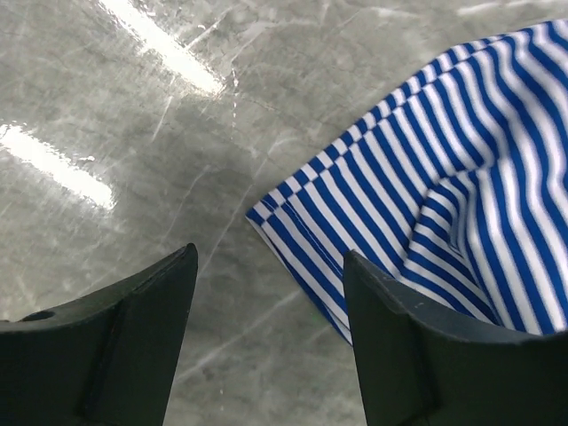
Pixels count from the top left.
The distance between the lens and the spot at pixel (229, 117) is 15 cm.
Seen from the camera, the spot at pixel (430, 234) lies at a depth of 18 cm.
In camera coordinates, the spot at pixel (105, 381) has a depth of 7 cm.
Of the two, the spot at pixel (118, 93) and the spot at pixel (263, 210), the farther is the spot at pixel (263, 210).
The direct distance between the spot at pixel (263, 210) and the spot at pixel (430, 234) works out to 9 cm.
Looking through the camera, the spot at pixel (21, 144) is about 13 cm away.
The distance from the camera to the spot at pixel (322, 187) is 17 cm.
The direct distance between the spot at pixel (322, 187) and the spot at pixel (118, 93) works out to 10 cm.
